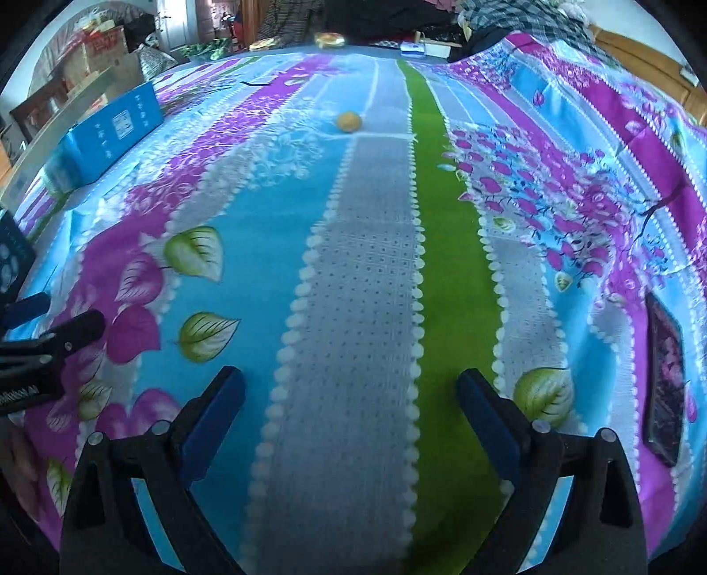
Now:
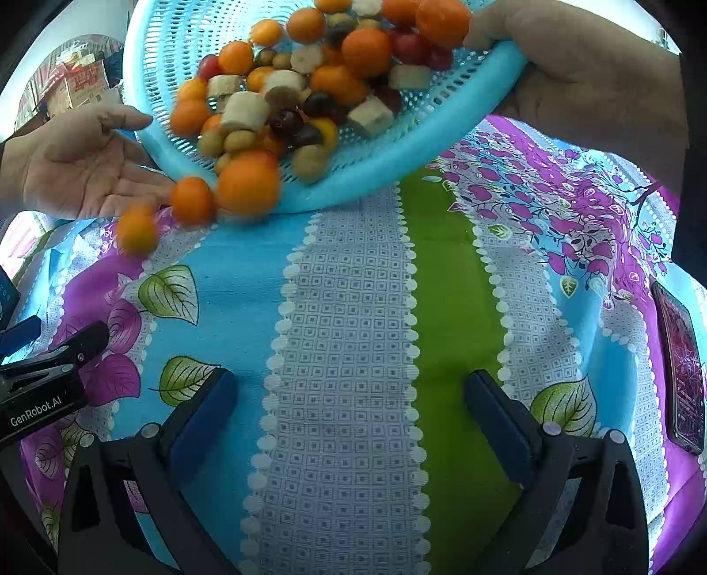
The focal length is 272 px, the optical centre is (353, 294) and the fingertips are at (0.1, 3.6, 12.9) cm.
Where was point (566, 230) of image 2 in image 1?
[569, 230]
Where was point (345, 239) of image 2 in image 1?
[362, 216]
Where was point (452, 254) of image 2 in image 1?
[457, 241]
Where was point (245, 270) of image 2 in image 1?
[268, 236]
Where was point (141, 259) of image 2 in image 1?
[165, 220]
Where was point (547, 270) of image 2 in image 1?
[544, 264]
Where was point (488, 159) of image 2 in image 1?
[502, 153]
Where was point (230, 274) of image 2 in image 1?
[254, 239]
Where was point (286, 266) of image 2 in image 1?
[309, 237]
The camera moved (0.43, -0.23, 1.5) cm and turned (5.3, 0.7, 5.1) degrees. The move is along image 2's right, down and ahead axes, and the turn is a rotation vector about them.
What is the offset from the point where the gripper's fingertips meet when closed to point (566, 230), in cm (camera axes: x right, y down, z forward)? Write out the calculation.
Same point in image 1: (569, 230)
Lens distortion: too large to triangulate
Depth by eye ~ 17.0 cm
Right of the camera ~ 17.8 cm
Down from the camera ~ -5.4 cm
From the fingertips = (right, down, depth) - fingertips = (17.8, -5.4, 17.0) - (0.1, 3.6, 12.9) = (17.7, -9.0, 4.1) cm
Between the fingers? no
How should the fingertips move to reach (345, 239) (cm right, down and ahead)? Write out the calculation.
Same point in image 1: (362, 216)
Lens distortion: small
Without the rotation = (362, 216) rotated by (-5.3, -0.7, -5.1) degrees = (353, 242)
Shift in x = 353 - 345 = 8 px, too small to triangulate
Depth by eye ~ 15.6 cm
Right of the camera ~ -0.4 cm
Down from the camera ~ -3.3 cm
From the fingertips = (right, down, depth) - fingertips = (-0.4, -3.3, 15.6) - (0.1, 3.6, 12.9) = (-0.5, -6.9, 2.7) cm
Between the fingers? no
